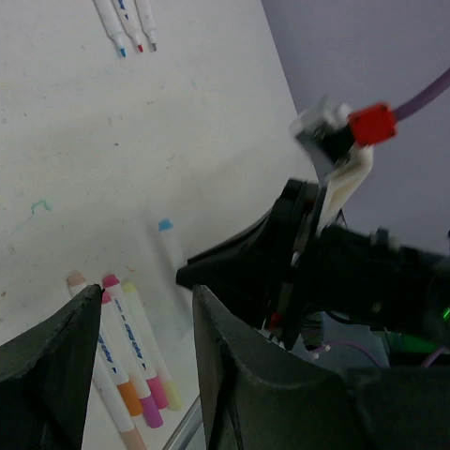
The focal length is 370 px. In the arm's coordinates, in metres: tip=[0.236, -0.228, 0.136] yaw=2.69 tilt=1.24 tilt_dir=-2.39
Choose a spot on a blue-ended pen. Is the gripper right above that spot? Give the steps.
Blue-ended pen: at (104, 14)
Going straight down, the gripper lands at: (13, 298)
Offset right in the image ≈ 0.054 m
Offset up in the image ≈ 0.255 m
Image right, in the arm's axes = (cos(yaw), sin(yaw)) = (cos(2.69), sin(2.69)) = (-0.900, 0.436)
Image up, in the arm's axes = (-sin(yaw), cos(yaw)) = (-0.436, -0.900)
Move = offset right × image right + offset up × image up = 0.054 × (-0.900, 0.436) + 0.255 × (-0.436, -0.900) = (-0.160, -0.206) m
Target = tip + move = (0.236, -0.228) + (-0.160, -0.206) = (0.076, -0.434) m
Distance to move = √((-0.160)² + (-0.206)²) = 0.261 m
Lined up (within 0.02 m)? 0.261 ≥ 0.02, so no
